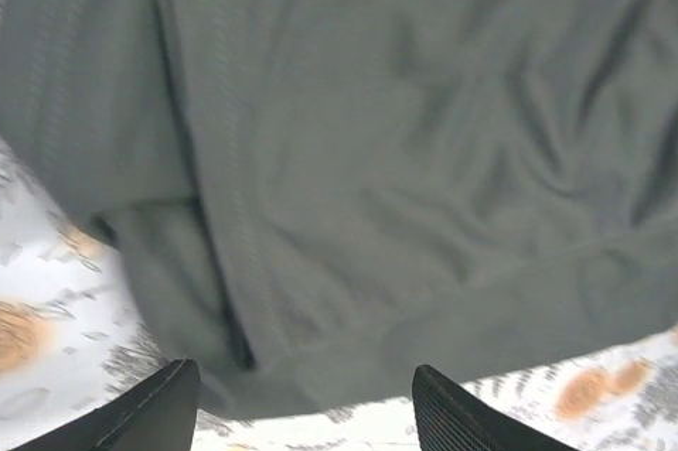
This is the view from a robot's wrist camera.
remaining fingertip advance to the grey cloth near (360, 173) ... 0.10 m
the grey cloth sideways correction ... right 0.02 m
